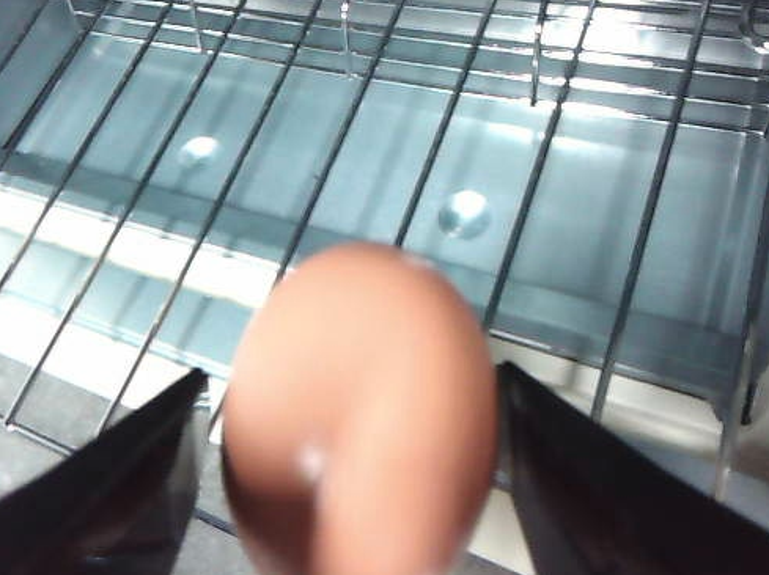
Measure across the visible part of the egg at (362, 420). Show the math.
Real size ~ 4.0 cm
Edges: (224, 420), (496, 420)
Apparent size = 496 - 224 = 272 px
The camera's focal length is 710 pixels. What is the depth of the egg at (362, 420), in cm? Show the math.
Depth = focal length * real size / apparent size = 710 * 4.0 / 272 = 10.4 cm
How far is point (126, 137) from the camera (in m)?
0.281
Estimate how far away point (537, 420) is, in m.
0.099
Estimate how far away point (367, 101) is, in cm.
25.9
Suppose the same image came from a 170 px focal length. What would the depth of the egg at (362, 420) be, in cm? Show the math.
Depth = focal length * real size / apparent size = 170 * 4.0 / 272 = 2.5 cm
